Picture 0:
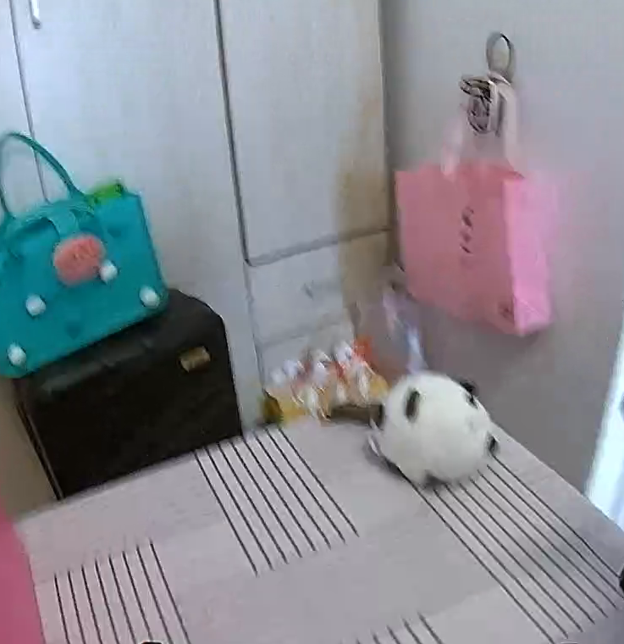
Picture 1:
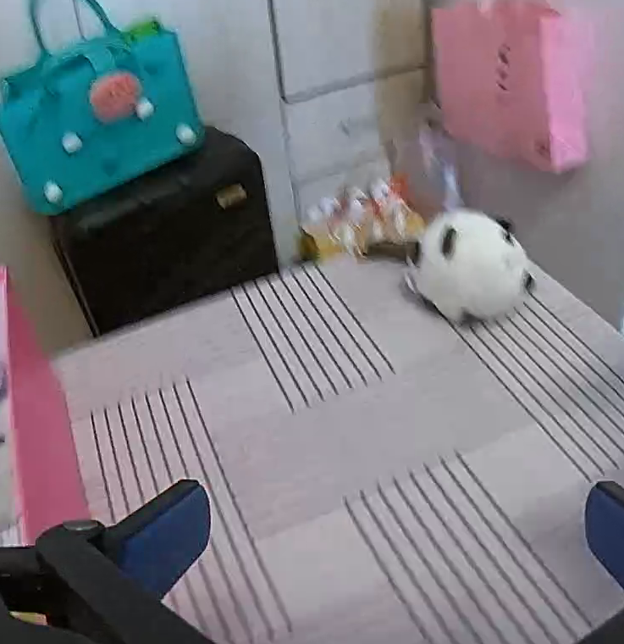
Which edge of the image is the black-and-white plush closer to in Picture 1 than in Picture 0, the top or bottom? Top.
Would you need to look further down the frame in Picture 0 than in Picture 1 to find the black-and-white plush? Yes.
